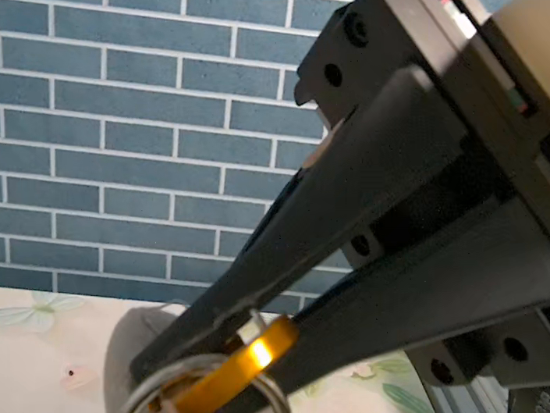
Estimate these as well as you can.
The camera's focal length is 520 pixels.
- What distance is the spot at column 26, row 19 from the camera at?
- That's 23.8 in.
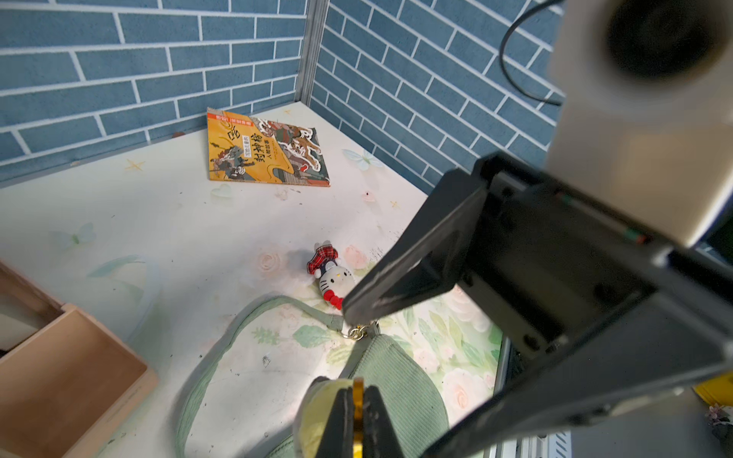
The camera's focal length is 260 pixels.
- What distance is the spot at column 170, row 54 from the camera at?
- That's 16.9 in.
